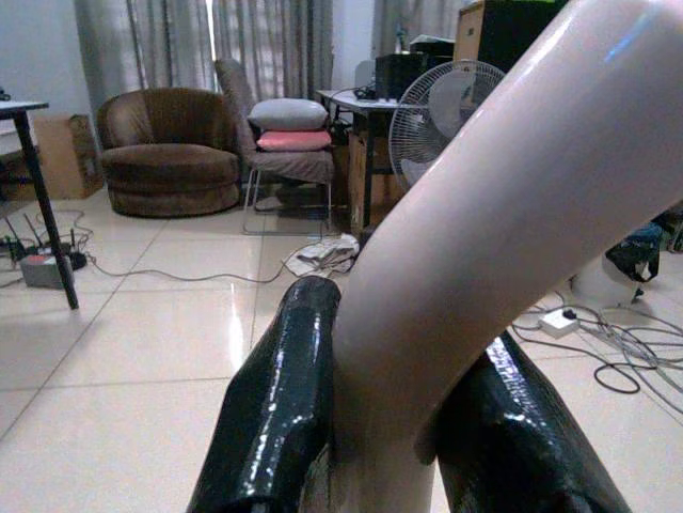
Judging by eye, the point at (96, 495) is 0.84 m from the camera.
The camera's distance to the point at (607, 363) comes out to 1.20 m.
The camera depth at the point at (449, 400) is 0.07 m.
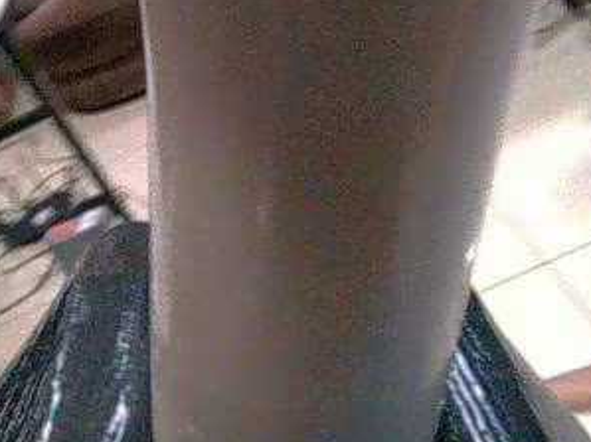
Judging by eye, the point at (85, 350) is 0.06 m from the camera.
The camera's distance to the point at (155, 385) comes out to 0.06 m.
The camera depth at the point at (103, 322) is 0.07 m.
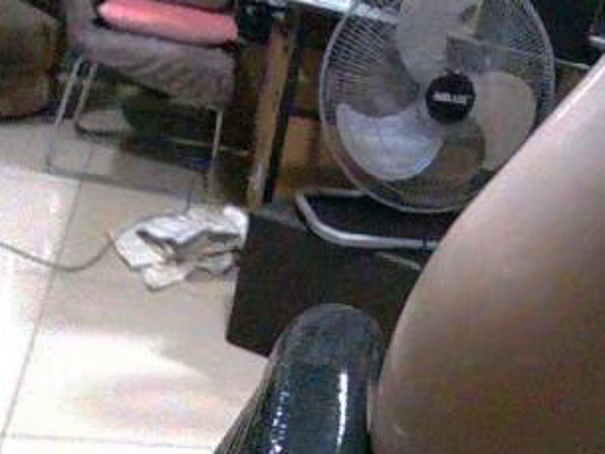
Judging by eye, the point at (534, 147) is 0.06 m from the camera.
The camera's distance to the point at (381, 417) comes out to 0.06 m.
The camera depth at the point at (512, 169) is 0.06 m.
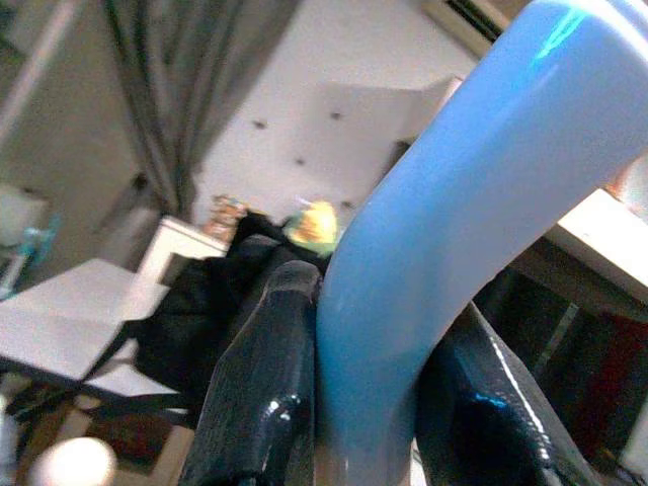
Judging by eye, the point at (363, 241) is 0.06 m from the camera.
The camera's distance to the point at (370, 248) comes out to 0.06 m.
The camera depth at the point at (396, 338) is 0.06 m.
